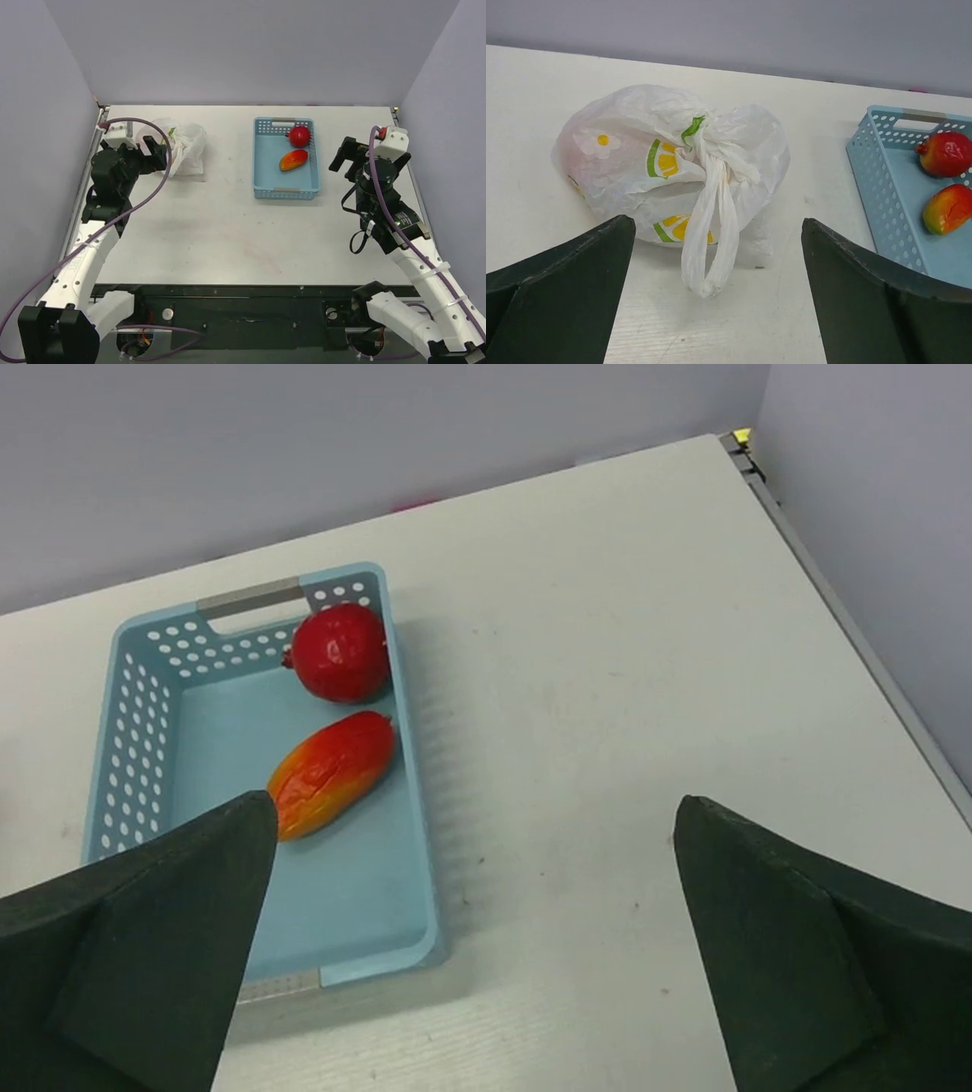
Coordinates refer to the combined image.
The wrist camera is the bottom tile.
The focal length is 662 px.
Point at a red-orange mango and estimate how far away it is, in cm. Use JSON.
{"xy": [332, 774], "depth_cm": 44.5}
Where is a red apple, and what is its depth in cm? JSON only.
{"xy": [339, 651], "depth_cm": 47.2}
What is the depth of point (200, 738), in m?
0.53
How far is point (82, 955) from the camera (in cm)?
7.7
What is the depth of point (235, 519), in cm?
62.3
